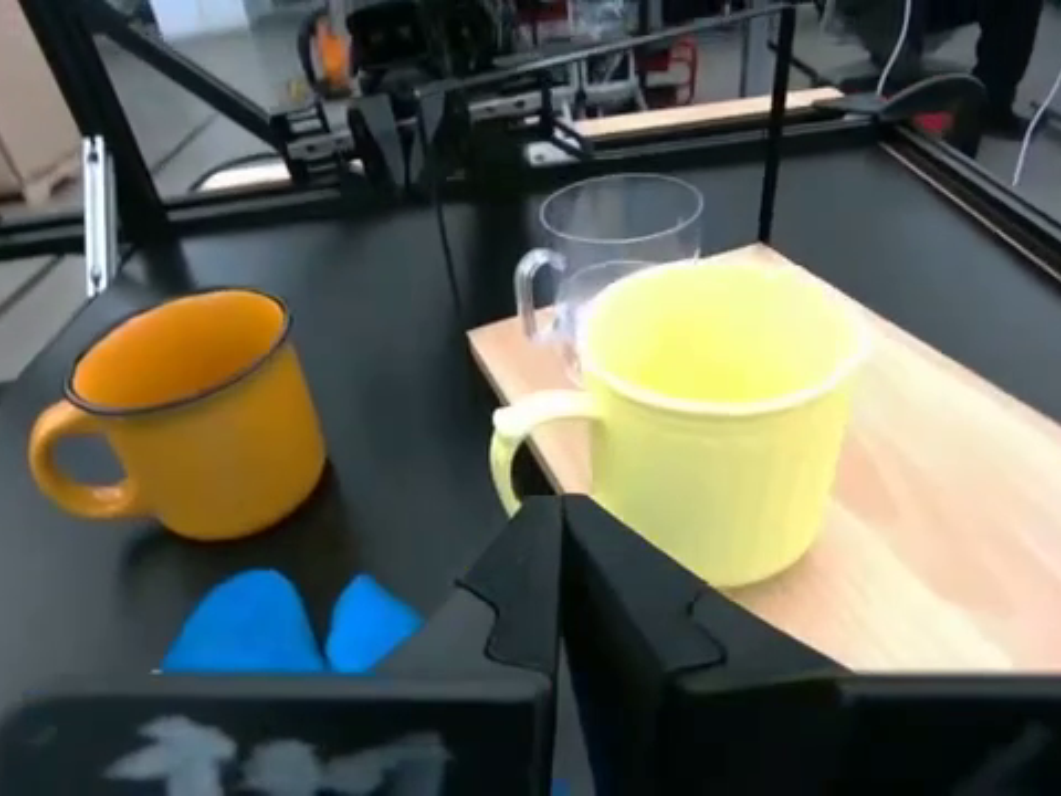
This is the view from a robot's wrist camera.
Input: Suppose a robot drags the yellow mug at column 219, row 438 a little to the left. Relative to the image, is that toward the centre or away from the centre?
Output: away from the centre
Input: If every pixel's x were replaced by width minus x, which side would the yellow mug land on, left or right?
Output: right
